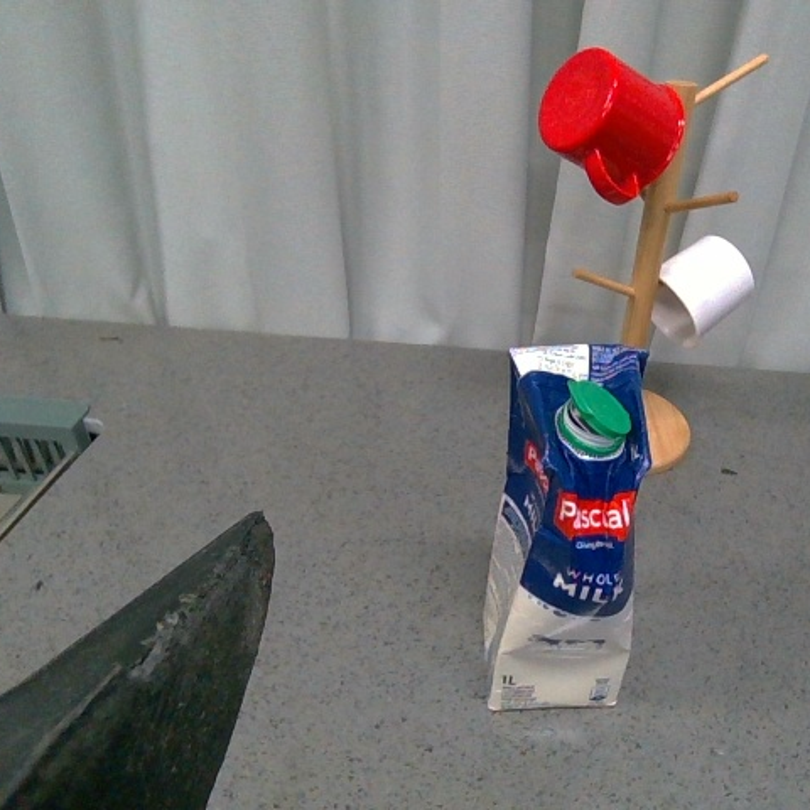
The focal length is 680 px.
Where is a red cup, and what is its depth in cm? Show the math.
Position in the image: (616, 122)
Edges: (559, 71), (665, 168)
Span in the image = sqrt((665 - 559)^2 + (168 - 71)^2) = 144 px
Real span ≈ 9.2 cm
Distance = focal length * real span / span in the image = 680 * 9.2 / 144 = 43.4 cm
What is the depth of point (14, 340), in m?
0.697
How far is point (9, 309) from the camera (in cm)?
74.8
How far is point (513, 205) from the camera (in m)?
0.640
